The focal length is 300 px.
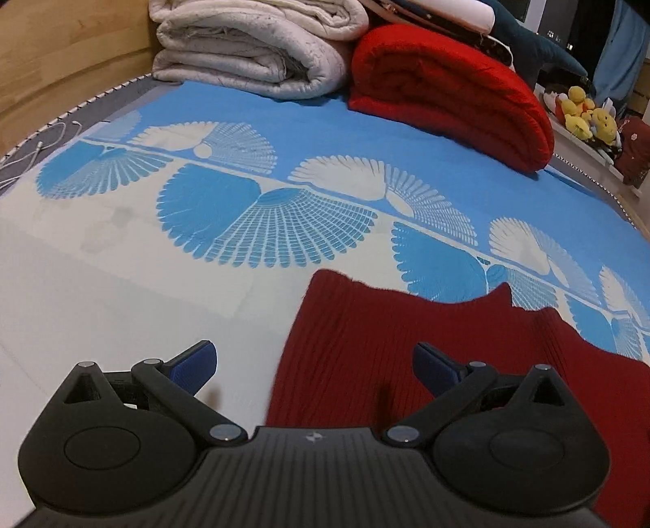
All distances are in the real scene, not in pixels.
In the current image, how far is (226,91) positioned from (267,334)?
66.2 cm

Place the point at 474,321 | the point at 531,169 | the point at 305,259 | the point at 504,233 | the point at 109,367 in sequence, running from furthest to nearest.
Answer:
1. the point at 531,169
2. the point at 504,233
3. the point at 305,259
4. the point at 474,321
5. the point at 109,367

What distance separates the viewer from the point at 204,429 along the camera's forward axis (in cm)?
6.2

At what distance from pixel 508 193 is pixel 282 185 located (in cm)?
49.0

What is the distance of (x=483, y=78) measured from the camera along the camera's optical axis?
51.4 cm

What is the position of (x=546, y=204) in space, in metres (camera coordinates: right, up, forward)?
(0.563, 0.168, 0.584)

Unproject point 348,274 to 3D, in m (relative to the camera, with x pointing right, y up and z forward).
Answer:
(0.031, -0.002, 0.309)

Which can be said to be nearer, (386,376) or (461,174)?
(386,376)

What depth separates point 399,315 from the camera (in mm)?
238

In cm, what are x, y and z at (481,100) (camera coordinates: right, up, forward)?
(38.5, 40.6, 56.2)

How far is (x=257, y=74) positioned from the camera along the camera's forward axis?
0.62 m

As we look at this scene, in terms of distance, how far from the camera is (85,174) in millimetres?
353

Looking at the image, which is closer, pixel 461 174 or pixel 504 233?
pixel 504 233

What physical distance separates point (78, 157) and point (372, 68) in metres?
0.64

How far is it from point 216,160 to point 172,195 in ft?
0.34

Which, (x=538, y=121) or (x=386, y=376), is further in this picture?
(x=538, y=121)

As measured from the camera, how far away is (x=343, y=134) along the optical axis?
559 mm

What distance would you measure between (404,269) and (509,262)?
0.19 metres

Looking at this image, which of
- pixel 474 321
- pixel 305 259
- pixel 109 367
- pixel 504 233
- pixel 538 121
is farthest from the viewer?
pixel 538 121

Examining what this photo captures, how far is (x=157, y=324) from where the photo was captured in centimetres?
23.3

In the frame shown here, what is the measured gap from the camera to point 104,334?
21.4 cm

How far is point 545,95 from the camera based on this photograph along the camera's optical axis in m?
1.29

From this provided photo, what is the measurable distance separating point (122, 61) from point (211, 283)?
82.9 centimetres
